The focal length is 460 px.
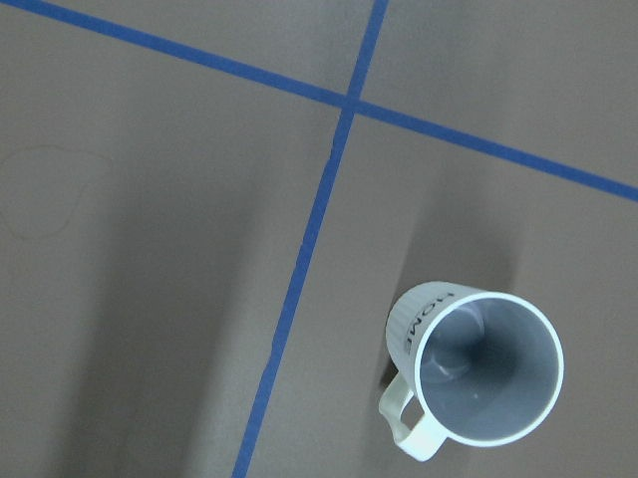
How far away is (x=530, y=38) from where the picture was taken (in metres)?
0.35

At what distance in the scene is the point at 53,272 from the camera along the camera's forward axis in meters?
0.33

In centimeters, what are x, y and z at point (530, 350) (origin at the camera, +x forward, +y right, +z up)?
(28.6, 13.1, -7.0)

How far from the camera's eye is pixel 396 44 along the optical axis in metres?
0.34

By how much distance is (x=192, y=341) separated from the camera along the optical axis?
0.33 meters

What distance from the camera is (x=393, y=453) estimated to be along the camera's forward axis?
1.123 ft

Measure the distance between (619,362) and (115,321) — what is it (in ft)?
1.24

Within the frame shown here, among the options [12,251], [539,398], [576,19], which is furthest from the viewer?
[576,19]

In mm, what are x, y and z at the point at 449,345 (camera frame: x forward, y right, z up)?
(342, 96, -80)

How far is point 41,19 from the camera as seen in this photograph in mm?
327

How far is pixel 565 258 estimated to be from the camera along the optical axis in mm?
349

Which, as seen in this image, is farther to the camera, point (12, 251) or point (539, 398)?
point (12, 251)

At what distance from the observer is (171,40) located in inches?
13.09

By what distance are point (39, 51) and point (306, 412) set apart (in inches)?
12.76

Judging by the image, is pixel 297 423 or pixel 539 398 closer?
pixel 539 398

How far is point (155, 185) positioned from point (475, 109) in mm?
243

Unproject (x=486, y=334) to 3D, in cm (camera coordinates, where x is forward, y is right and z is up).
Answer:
(33.8, 12.2, -7.1)

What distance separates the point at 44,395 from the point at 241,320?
15.0 centimetres

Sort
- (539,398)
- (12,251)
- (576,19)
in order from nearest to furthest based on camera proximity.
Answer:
1. (539,398)
2. (12,251)
3. (576,19)

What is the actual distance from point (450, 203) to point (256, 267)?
0.15 metres

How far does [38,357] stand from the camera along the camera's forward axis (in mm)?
329

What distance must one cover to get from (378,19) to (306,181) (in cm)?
13.1
